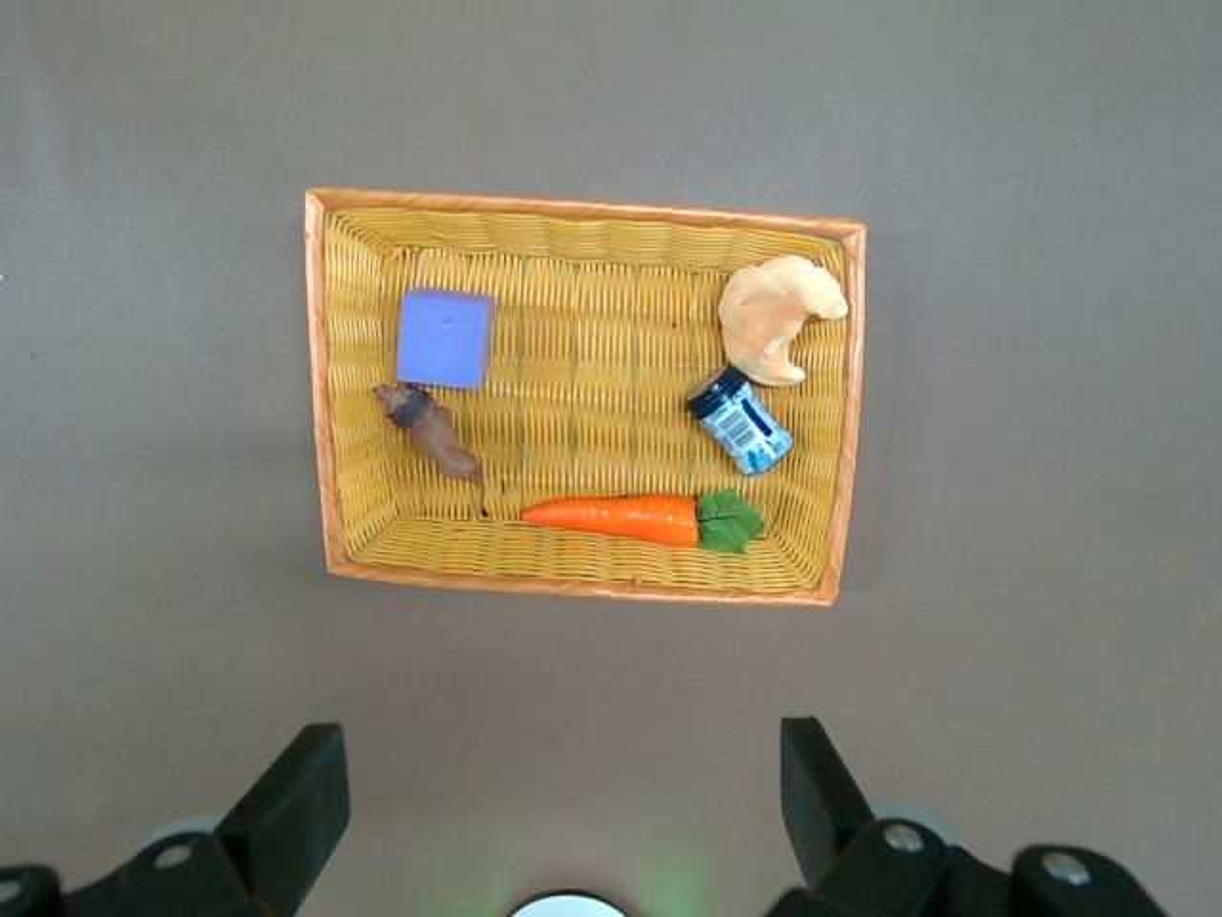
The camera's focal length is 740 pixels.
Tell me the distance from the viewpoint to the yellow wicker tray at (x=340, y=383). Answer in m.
0.539 metres
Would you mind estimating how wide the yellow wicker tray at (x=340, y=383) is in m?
0.392 metres
